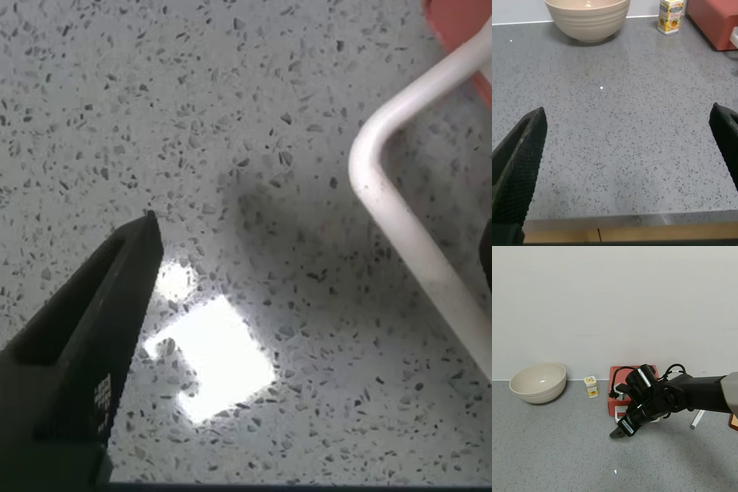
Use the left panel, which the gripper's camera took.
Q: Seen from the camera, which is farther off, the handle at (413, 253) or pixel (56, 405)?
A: handle at (413, 253)
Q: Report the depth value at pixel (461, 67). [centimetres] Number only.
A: 10.7
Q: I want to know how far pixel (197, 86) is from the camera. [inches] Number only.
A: 6.6
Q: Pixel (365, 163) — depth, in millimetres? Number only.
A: 115
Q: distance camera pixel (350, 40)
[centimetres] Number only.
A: 15.5
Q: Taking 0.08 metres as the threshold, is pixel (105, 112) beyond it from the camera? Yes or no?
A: yes
